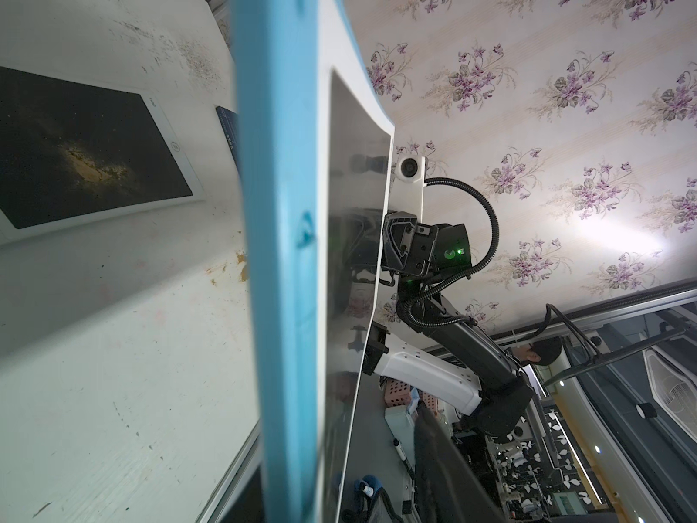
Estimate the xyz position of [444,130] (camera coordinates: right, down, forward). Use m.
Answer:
(0.241, -0.307, 0.720)

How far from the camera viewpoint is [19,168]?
275mm

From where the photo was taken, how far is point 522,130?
679 mm

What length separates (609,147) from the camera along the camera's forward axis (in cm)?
64.4

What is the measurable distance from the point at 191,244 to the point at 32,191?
16.2 cm

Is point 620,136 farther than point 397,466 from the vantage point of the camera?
No

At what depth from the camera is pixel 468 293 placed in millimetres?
818

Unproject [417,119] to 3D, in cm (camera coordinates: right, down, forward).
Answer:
(17.5, -33.6, 72.7)

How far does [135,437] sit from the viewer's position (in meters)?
0.29

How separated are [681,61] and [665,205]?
285 mm

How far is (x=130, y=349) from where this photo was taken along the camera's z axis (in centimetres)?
31.0

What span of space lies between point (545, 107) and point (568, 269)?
0.38 metres

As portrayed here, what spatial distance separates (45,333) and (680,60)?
3.610 feet

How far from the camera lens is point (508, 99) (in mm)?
669

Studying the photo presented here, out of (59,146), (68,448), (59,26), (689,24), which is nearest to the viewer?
(68,448)

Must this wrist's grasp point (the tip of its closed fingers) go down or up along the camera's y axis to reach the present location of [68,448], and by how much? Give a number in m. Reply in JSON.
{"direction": "down", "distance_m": 0.090}

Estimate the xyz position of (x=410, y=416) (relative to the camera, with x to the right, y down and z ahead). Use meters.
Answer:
(0.176, 0.404, 0.817)

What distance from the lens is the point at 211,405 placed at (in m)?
0.37

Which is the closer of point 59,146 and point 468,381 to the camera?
point 59,146

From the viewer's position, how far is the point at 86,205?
314mm

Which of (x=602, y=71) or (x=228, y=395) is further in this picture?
(x=602, y=71)

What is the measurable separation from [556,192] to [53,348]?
90.6 cm

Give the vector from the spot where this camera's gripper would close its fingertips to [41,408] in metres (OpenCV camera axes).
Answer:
(-0.241, 0.057, 0.144)

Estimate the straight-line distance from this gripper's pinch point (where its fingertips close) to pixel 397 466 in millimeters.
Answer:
868

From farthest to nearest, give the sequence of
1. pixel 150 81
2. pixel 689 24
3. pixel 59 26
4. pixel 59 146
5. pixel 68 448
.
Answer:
1. pixel 689 24
2. pixel 150 81
3. pixel 59 26
4. pixel 59 146
5. pixel 68 448

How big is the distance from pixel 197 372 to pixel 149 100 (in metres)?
0.36

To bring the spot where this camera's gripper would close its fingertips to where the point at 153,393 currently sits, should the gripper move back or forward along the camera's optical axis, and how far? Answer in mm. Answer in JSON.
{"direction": "forward", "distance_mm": 220}
